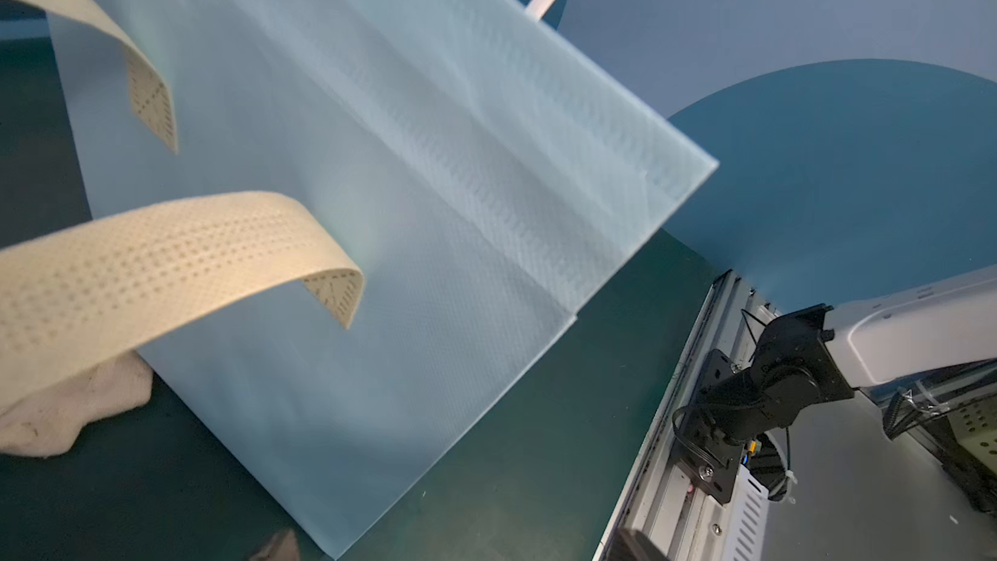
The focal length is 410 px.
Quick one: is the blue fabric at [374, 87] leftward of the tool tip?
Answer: yes
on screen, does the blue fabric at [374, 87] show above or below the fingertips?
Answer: above
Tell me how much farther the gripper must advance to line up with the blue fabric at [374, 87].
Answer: 1.8 inches
